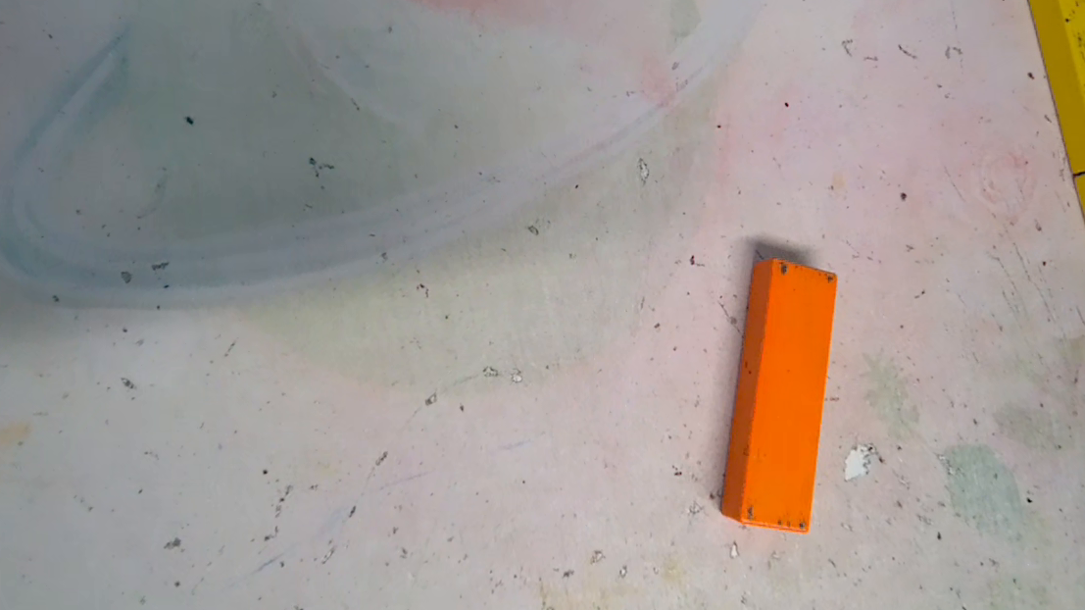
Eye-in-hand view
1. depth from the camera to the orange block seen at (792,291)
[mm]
240 mm.
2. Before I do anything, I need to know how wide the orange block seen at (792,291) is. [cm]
Maybe 3.1 cm.
